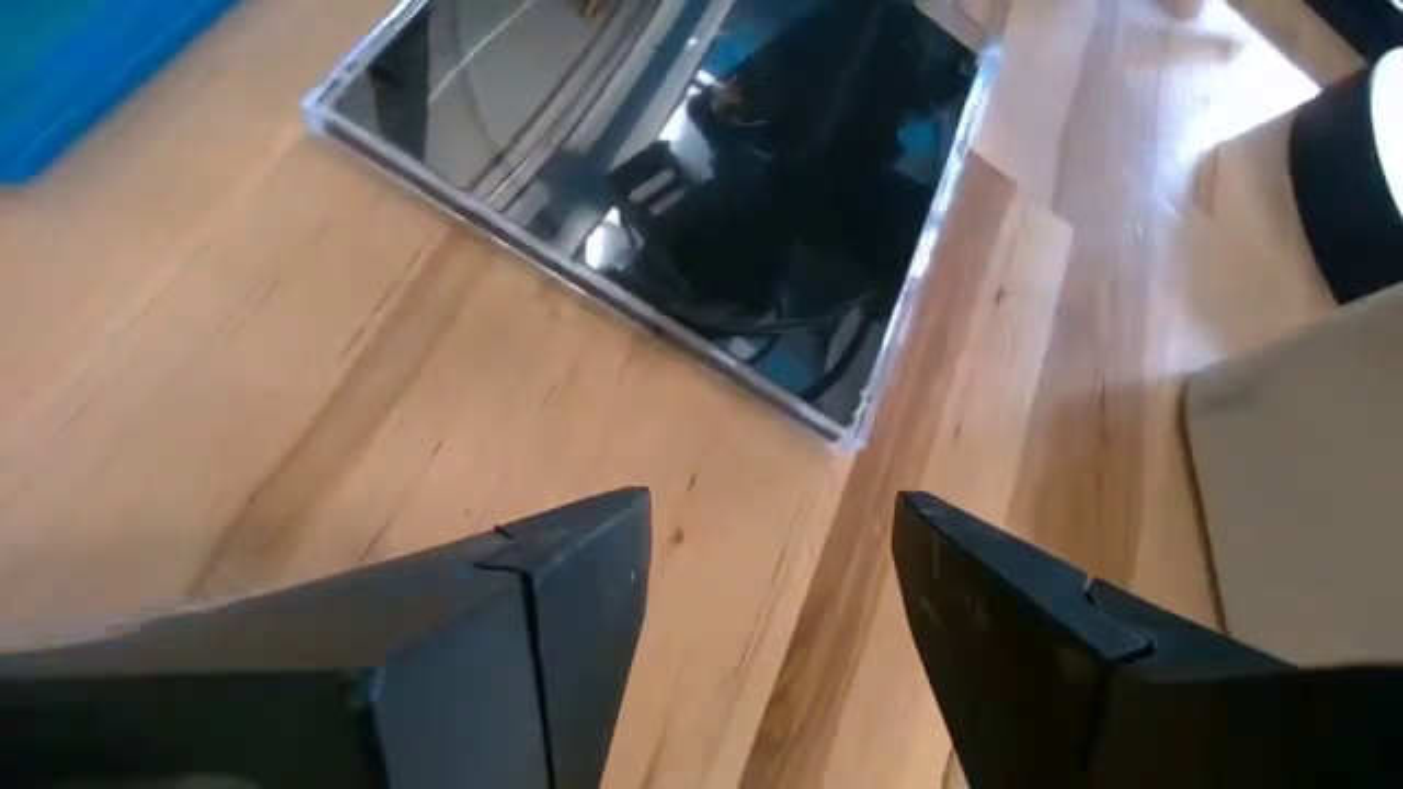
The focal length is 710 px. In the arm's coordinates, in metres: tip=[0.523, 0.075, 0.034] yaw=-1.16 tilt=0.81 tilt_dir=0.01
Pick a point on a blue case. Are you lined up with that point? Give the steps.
Blue case: pixel (84, 47)
Where the gripper would land if lowered straight down: (702, 547)
Offset right in the picture: about -0.114 m
Offset up in the picture: about 0.072 m
Picture right, in the arm's axes = (cos(yaw), sin(yaw)) = (cos(-1.16), sin(-1.16)) = (0.399, -0.917)
Picture up, in the arm's axes = (-sin(yaw), cos(yaw)) = (0.917, 0.399)
Move = offset right * picture right + offset up * picture up = -0.114 * (0.399, -0.917) + 0.072 * (0.917, 0.399) = (0.021, 0.133) m
New position = tip + move = (0.523, 0.075) + (0.021, 0.133) = (0.544, 0.208) m
Distance to move = sqrt(0.021^2 + 0.133^2) = 0.135 m
Lined up (within 0.02 m)? 0.135 >= 0.02, so no
